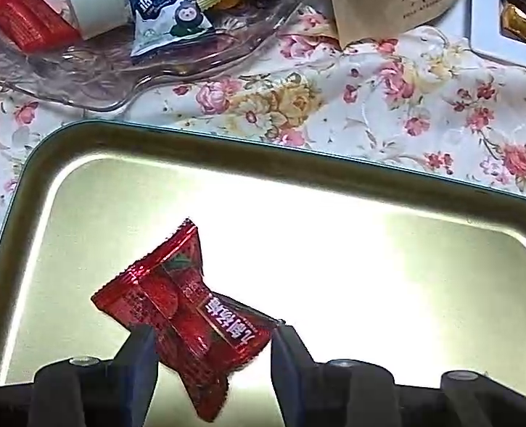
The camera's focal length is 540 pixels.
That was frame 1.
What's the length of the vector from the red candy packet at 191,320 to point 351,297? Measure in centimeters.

8.7 centimeters

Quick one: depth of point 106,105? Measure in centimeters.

28.2 centimeters

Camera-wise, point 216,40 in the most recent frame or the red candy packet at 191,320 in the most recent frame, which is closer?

the red candy packet at 191,320 in the most recent frame

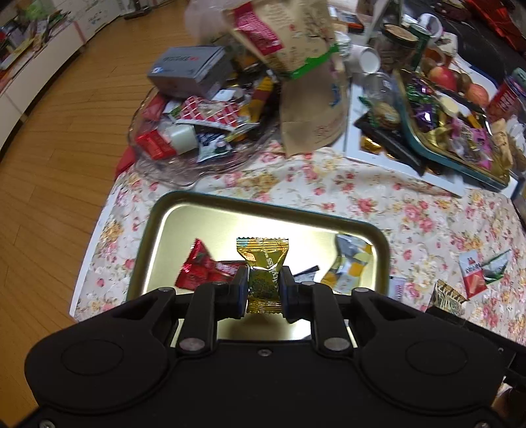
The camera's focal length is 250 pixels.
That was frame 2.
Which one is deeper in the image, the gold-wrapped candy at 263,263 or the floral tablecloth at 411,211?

the floral tablecloth

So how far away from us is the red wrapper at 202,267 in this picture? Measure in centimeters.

27.1 centimeters

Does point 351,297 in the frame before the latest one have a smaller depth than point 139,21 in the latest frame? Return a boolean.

true

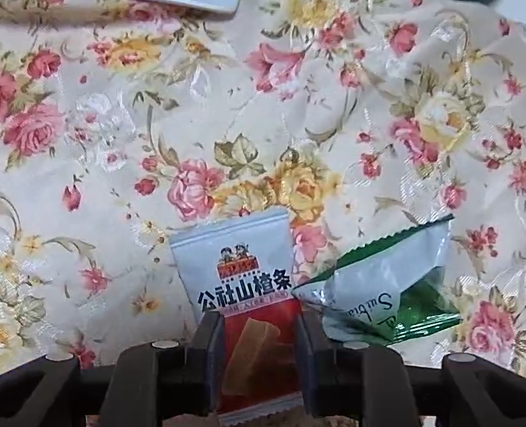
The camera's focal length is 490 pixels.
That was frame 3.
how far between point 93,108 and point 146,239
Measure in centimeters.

6.2 centimeters

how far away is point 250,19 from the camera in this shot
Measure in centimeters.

21.0 centimeters

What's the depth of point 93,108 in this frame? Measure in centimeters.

19.7 centimeters

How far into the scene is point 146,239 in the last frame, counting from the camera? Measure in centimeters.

19.1 centimeters

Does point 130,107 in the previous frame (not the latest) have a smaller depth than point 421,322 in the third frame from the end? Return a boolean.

false

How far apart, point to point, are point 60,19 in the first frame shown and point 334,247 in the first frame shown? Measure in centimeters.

22.3 centimeters

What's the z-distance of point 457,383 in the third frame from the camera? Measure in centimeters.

8.5 centimeters

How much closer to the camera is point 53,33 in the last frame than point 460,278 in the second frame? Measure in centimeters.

7.8 centimeters

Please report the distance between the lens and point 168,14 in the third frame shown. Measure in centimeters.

21.0 centimeters

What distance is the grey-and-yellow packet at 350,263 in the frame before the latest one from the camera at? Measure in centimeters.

28.3 centimeters

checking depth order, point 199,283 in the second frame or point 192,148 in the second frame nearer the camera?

point 199,283 in the second frame

